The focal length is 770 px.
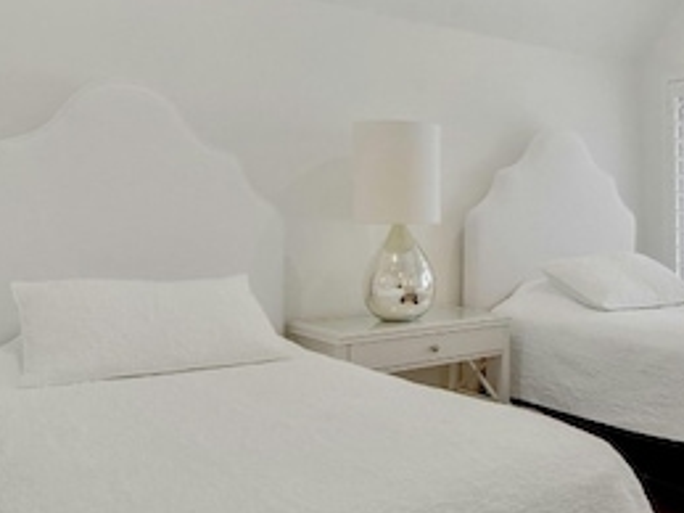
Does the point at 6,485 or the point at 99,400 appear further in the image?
the point at 99,400

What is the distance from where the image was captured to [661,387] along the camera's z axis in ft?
8.33

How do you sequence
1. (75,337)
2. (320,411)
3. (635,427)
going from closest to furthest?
(320,411), (75,337), (635,427)

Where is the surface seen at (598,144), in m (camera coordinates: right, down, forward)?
(1.41, -0.62, 4.00)

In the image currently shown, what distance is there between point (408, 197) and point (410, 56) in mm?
817

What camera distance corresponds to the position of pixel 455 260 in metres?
3.57

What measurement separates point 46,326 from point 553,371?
1.80m

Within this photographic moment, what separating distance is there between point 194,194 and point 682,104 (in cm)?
268

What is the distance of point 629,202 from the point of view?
4173 mm

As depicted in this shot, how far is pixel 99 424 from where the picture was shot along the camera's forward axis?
1751 mm

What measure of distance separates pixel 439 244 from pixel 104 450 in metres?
2.20

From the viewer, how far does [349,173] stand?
3.26 meters

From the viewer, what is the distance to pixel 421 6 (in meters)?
3.33

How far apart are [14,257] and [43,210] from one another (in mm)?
164

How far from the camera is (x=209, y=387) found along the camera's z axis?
6.74 ft

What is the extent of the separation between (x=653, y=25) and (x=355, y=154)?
6.88 feet

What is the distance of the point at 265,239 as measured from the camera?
2.95 m

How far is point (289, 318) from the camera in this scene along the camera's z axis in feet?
10.4

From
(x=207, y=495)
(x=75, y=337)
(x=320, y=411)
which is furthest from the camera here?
(x=75, y=337)

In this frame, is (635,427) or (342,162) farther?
(342,162)

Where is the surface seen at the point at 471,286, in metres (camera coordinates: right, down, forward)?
(0.61, 0.14, 3.48)

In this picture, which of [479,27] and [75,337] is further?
[479,27]

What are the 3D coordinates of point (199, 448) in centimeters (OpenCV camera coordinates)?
(-25, 36, 154)
